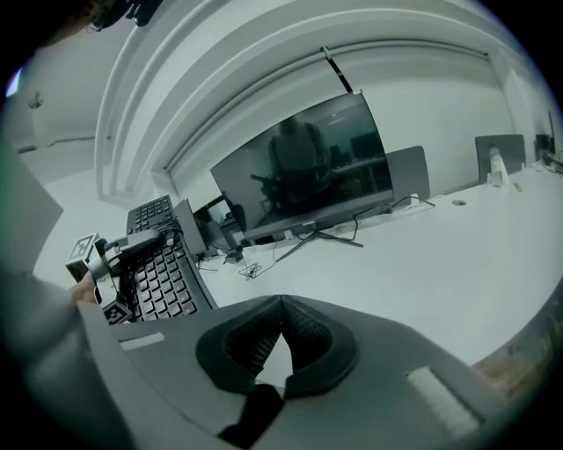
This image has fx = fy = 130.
Question: Estimate depth: the surface at (230, 123). (Unit: cm) Just the number.
Answer: 85.7

Question: closest to cam between the monitor at (304, 166) and the keyboard at (163, 272)?
Answer: keyboard

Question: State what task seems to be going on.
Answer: Handling a keyboard with grippers

Question: Determine whether the surface at (362, 120) is positioned farther from the camera than the surface at (383, 199).
Answer: No

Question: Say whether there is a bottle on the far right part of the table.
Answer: Yes, there is.

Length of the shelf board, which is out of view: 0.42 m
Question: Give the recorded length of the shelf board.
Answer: 0.42 m

Question: Does the surface at (273, 220) or the surface at (209, 194) sit farther from the camera?
Answer: surface at (209, 194)

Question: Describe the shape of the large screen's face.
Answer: It is a wide rectangle that looks tilted in the fisheye view.

